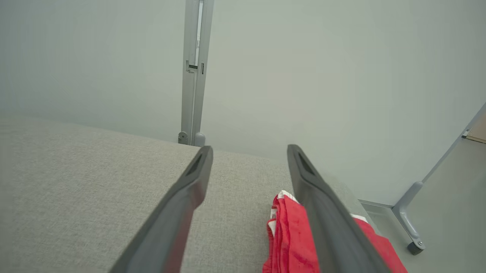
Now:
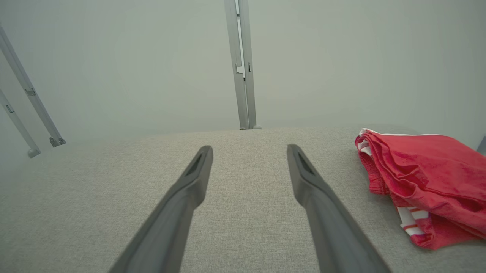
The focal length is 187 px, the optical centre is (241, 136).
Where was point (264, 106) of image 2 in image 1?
[211, 115]
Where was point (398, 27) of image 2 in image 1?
[361, 76]
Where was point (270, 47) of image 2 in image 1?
[230, 54]
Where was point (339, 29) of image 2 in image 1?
[305, 59]
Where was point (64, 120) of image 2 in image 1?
out of view
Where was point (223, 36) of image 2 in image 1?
[179, 25]
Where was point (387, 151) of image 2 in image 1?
[287, 248]
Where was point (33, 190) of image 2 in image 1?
out of view
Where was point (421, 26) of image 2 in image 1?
[382, 82]
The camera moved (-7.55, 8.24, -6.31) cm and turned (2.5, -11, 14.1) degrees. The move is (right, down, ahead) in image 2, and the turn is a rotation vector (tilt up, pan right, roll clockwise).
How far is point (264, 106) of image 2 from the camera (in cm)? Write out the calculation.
Match in image 1: (211, 115)
Lens distortion: small
With the camera's turn undone = (211, 115) rotated by (-2.5, 11, -14.1) degrees = (244, 127)
Parallax in y = 127 − 106 = 21 px
Pixels from centre = 127 − 136 = -9 px
Depth = (focal length × move down − pixels from centre × move ahead) / parallax = (187 × 8.24 − (-9) × (-6.31)) / 21 = (1540.88 − 56.79) / 21 = 1484.09 / 21 = 70.7 cm
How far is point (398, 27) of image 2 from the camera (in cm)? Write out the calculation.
Match in image 1: (361, 76)
Lens distortion: too large to triangulate
Depth by eye ≈ 51.3 cm
